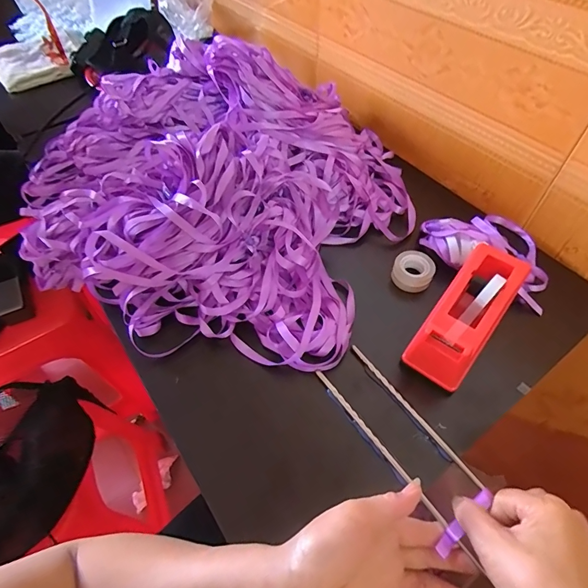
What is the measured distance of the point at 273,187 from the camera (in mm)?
465

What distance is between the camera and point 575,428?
65.2 cm

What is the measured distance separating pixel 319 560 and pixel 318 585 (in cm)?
1.4

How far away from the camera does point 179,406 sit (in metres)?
0.400

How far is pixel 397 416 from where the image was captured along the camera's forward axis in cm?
38.1

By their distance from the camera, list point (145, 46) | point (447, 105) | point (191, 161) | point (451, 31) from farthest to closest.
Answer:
1. point (145, 46)
2. point (447, 105)
3. point (451, 31)
4. point (191, 161)

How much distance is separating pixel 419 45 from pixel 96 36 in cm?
74.7

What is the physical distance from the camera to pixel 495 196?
55.8 centimetres

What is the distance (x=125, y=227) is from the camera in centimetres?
43.1

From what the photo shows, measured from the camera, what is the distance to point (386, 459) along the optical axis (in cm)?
35.4

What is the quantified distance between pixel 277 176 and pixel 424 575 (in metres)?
0.416

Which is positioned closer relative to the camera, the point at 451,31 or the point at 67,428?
the point at 451,31

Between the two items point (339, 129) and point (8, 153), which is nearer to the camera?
point (339, 129)

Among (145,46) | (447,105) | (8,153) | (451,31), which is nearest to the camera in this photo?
(451,31)

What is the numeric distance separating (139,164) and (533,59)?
49.5 cm

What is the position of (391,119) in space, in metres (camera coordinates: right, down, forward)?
(0.162, -0.290, 0.643)

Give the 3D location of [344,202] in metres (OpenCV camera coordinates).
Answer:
(0.069, -0.124, 0.528)

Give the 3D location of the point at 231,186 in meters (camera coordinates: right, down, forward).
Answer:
(-0.073, -0.125, 0.451)

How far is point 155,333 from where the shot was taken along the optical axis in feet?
1.433

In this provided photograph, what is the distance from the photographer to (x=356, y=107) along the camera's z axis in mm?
687

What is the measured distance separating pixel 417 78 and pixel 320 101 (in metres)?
0.153

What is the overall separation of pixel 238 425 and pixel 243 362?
6.5 cm

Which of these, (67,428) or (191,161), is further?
(67,428)
